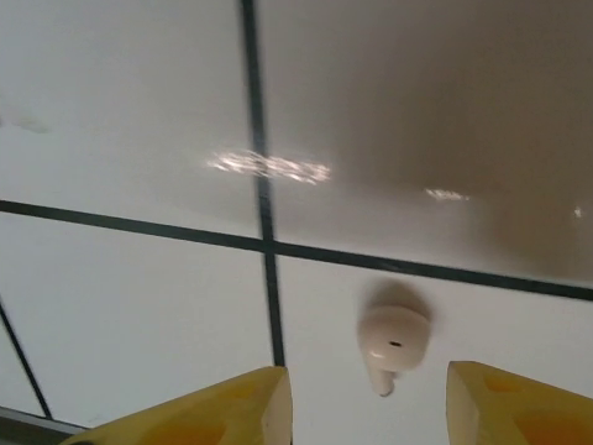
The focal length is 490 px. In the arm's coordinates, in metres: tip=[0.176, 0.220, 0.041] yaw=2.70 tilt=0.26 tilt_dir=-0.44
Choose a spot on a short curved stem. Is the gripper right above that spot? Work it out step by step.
Short curved stem: at (383, 382)
Spot straight below the gripper: (398, 295)
Gap right in the picture ≈ -0.003 m
Gap up in the picture ≈ -0.027 m
Picture right, in the arm's axes = (cos(yaw), sin(yaw)) = (cos(2.70), sin(2.70)) = (-0.904, 0.427)
Picture up, in the arm's axes = (-sin(yaw), cos(yaw)) = (-0.427, -0.904)
Move = gap right × picture right + gap up × picture up = -0.003 × (-0.904, 0.427) + (-0.027) × (-0.427, -0.904) = (0.014, 0.023) m
New position = tip + move = (0.176, 0.220) + (0.014, 0.023) = (0.190, 0.243) m
Length of the move = √(0.014² + 0.023²) = 0.027 m
Lined up (within 0.02 m)? 0.027 ≥ 0.02, so no
